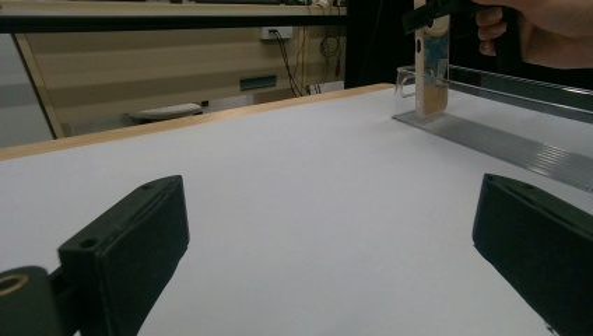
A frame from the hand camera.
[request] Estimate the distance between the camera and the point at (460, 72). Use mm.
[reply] Estimated at 434 mm.
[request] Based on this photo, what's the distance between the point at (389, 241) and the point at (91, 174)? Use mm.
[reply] I get 285 mm.
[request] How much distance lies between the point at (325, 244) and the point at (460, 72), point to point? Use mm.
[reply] 359 mm or so.
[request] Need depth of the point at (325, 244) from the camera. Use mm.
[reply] Depth: 221 mm.
